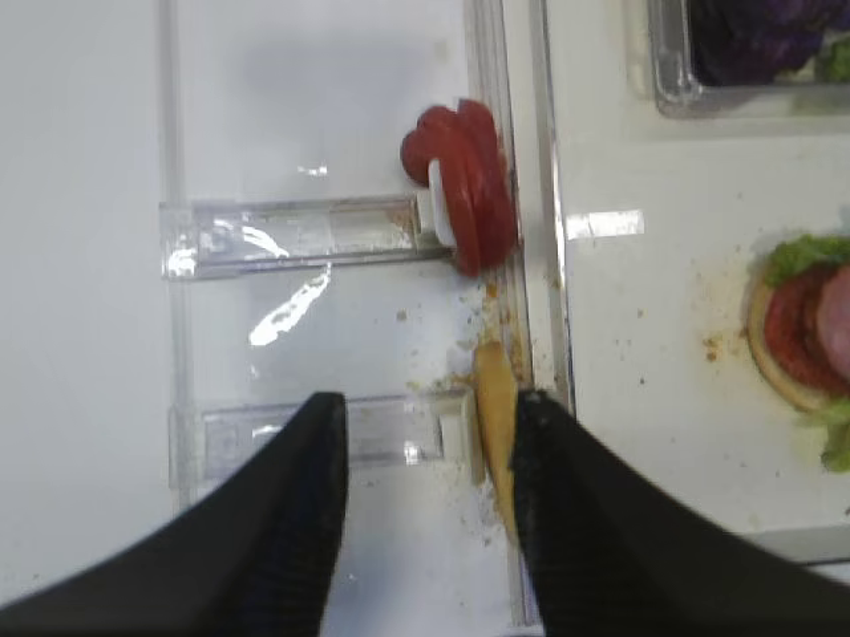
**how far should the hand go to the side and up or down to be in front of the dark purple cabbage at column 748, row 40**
Right: 16.3 centimetres, up: 6.6 centimetres.

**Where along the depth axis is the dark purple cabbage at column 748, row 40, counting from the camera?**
About 33.0 centimetres.

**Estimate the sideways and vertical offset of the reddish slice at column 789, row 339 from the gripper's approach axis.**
Right: 18.0 centimetres, down: 7.1 centimetres.

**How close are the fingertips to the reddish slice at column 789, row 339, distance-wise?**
About 26.9 centimetres.

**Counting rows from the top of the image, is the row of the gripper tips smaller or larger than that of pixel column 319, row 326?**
Larger.

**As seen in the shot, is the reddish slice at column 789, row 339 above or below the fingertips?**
Above.

